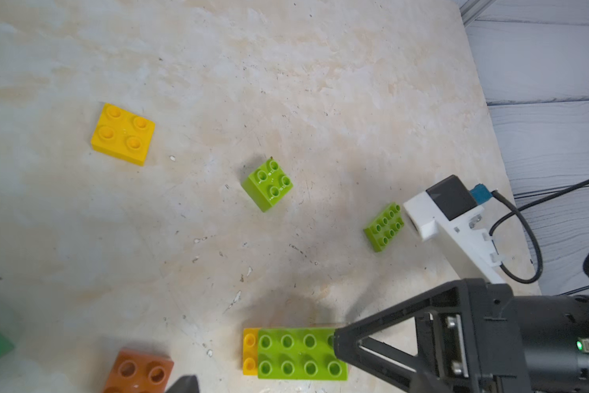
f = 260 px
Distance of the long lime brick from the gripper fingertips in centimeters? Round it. 10 centimeters
